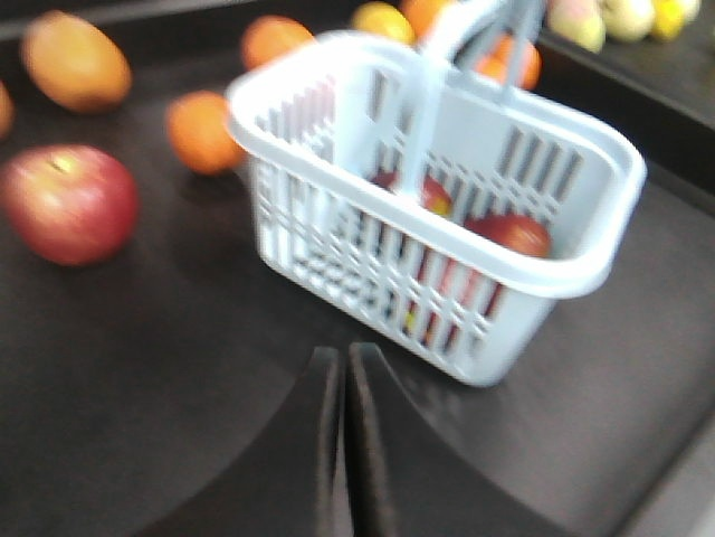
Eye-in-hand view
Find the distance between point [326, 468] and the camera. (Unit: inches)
2.9 in
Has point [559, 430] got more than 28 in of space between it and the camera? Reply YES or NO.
NO
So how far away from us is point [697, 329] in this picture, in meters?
0.491 m
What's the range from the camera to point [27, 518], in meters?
0.312 m
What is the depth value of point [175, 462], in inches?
13.7 in
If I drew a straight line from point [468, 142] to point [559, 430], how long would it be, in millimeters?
240 mm
